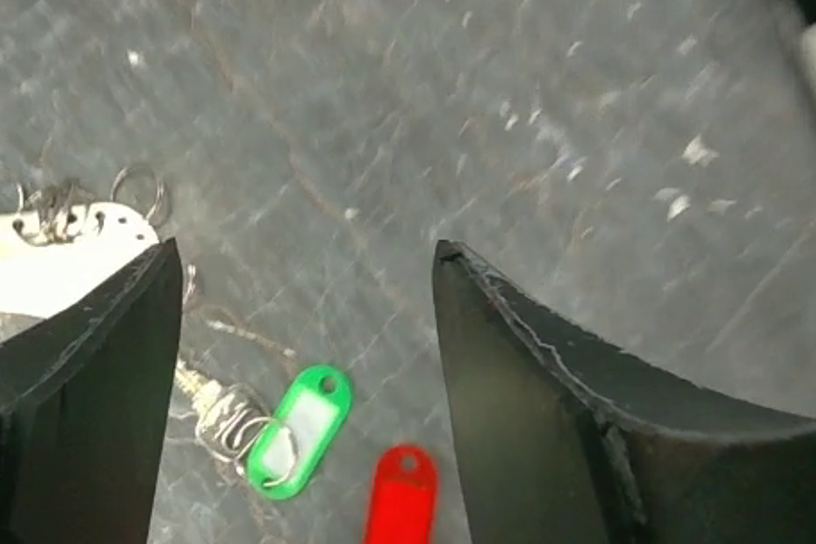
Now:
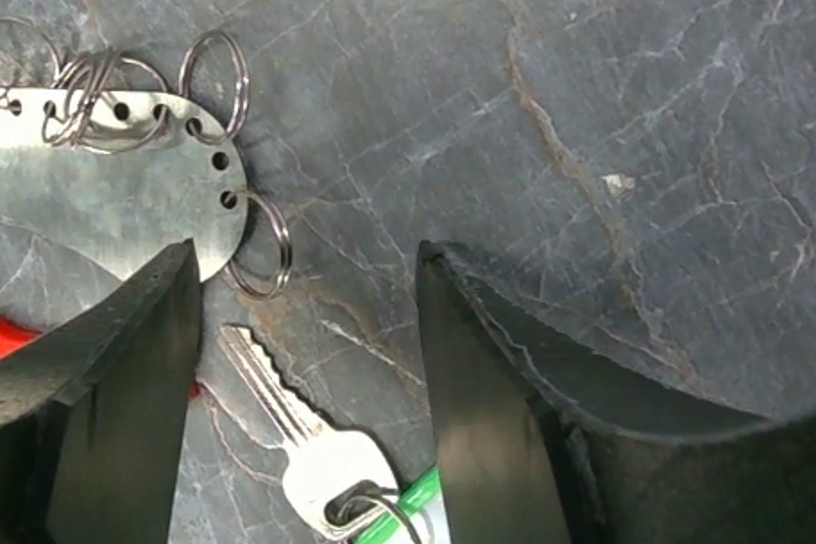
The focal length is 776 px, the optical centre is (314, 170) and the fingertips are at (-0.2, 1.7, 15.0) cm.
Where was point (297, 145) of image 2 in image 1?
[185, 223]
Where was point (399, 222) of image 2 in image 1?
[248, 255]
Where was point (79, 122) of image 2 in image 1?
[45, 229]
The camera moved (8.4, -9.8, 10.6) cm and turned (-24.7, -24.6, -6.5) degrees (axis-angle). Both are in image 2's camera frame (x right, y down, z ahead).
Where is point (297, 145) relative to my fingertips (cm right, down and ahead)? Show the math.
Match in image 1: (185, 223)
Lens distortion: small
With the camera's turn undone = (185, 223) rotated by (24.7, 24.6, 6.5) degrees = (547, -129)
Shift in y = -129 − 145 = -274 px
Pixels from centre = -129 − 170 = -299 px
Depth = (focal length × move down − pixels from centre × move ahead) ÷ shift = (776 × (-9.8) − (-299) × 10.6) ÷ (-274) = (-7604.8 − (-3169.4)) ÷ (-274) = -4435.4 ÷ (-274) = 16.2 cm
Right of the camera = (x − centre x) × depth ÷ focal length = (297 − 314) × 16.2 ÷ 776 = -0.4 cm
Down from the camera = (y − centre y) × depth ÷ focal length = (145 − 170) × 16.2 ÷ 776 = -0.5 cm
From the fingertips = (right, down, depth) − fingertips = (-0.4, -0.5, 16.2) − (-0.2, 1.7, 15.0) = (-0.2, -2.2, 1.2) cm
Would closing now pinch that exact spot? no
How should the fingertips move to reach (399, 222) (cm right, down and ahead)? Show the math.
Match in image 1: (248, 255)
Lens distortion: small
With the camera's turn undone = (248, 255) rotated by (24.7, 24.6, 6.5) degrees = (614, -87)
Shift in y = -87 − 222 = -309 px
Pixels from centre = -87 − 170 = -257 px
Depth = (focal length × move down − pixels from centre × move ahead) ÷ shift = (776 × (-9.8) − (-257) × 10.6) ÷ (-309) = (-7604.8 − (-2724.2)) ÷ (-309) = -4880.6 ÷ (-309) = 15.8 cm
Right of the camera = (x − centre x) × depth ÷ focal length = (399 − 314) × 15.8 ÷ 776 = 1.7 cm
Down from the camera = (y − centre y) × depth ÷ focal length = (222 − 170) × 15.8 ÷ 776 = 1.1 cm
From the fingertips = (right, down, depth) − fingertips = (1.7, 1.1, 15.8) − (-0.2, 1.7, 15.0) = (1.9, -0.6, 0.8) cm
Would closing now pinch that exact spot? maybe
